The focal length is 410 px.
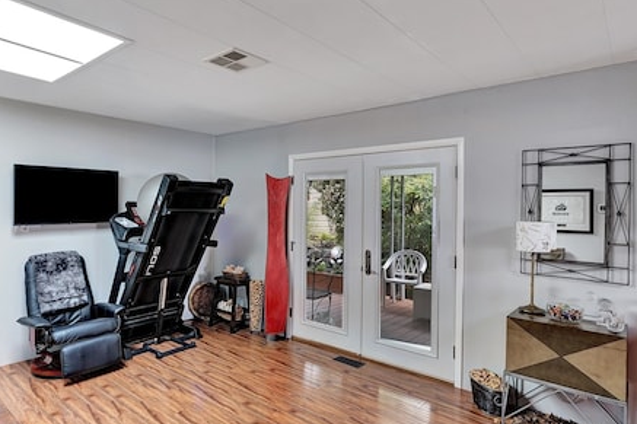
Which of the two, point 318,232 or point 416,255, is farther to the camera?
point 318,232

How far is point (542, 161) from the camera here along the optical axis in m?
3.22

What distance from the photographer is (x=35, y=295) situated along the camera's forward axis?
142 inches

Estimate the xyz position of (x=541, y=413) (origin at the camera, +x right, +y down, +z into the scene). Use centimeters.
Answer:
(162, 147, 317)

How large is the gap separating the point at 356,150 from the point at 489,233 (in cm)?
151

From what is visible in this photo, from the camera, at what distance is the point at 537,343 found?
2.85m

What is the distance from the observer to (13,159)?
12.1 ft

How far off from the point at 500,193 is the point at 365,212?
4.26 ft

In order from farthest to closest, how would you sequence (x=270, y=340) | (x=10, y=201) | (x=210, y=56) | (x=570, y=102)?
1. (x=270, y=340)
2. (x=10, y=201)
3. (x=570, y=102)
4. (x=210, y=56)

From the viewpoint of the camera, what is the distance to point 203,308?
5.25 metres

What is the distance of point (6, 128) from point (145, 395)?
2.73m

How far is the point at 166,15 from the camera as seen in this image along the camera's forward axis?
2046 millimetres

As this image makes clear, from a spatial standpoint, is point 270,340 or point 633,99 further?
point 270,340

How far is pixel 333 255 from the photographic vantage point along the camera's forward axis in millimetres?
4532

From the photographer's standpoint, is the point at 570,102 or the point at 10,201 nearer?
the point at 570,102

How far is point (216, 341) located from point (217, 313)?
0.71 meters

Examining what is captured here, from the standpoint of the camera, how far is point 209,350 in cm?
427

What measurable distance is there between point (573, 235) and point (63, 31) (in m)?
3.57

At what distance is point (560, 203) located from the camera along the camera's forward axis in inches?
123

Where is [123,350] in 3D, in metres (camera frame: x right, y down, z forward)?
(-1.94, 1.37, 3.96)

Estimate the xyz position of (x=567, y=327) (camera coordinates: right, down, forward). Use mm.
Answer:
(1583, 737, 2778)

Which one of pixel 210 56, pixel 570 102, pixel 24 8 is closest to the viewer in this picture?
pixel 24 8

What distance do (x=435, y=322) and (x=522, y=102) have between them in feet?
6.41
